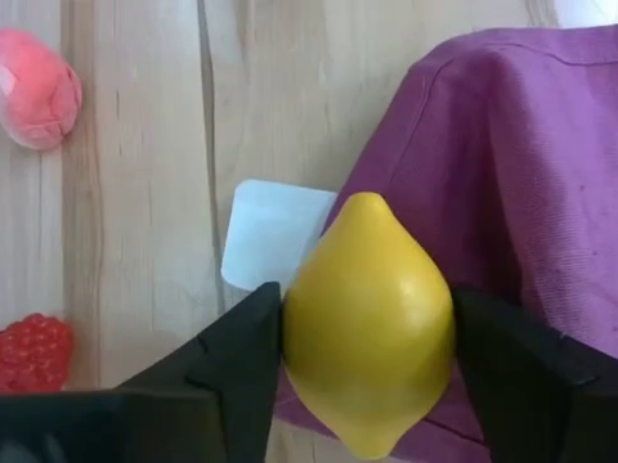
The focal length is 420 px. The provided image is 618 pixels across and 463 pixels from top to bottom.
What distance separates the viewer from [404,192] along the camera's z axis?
117mm

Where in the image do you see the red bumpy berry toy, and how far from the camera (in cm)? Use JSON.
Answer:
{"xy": [14, 358], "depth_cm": 10.7}

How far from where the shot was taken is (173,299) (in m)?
0.13

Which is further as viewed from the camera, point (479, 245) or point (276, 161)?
point (276, 161)

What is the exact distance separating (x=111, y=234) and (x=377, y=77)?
99mm

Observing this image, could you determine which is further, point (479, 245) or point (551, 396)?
point (479, 245)

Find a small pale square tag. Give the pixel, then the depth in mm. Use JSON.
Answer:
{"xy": [271, 234], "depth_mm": 129}

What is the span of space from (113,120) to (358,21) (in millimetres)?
88

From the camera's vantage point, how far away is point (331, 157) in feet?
0.45

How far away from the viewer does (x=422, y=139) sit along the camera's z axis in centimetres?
11.5

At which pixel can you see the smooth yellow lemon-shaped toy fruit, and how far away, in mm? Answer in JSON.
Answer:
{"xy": [368, 320], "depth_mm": 86}

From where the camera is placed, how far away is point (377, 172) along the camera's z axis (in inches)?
4.70

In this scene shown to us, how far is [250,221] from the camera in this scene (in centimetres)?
13.0

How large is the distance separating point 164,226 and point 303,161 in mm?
47

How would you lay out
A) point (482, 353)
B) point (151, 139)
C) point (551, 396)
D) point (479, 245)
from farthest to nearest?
point (151, 139) > point (479, 245) > point (482, 353) > point (551, 396)

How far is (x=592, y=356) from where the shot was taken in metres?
0.06

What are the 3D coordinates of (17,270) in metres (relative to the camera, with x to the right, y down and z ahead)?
(-0.084, 0.011, 0.126)

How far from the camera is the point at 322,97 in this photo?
0.459 ft

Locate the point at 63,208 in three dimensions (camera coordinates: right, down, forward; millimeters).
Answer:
(-73, -7, 130)
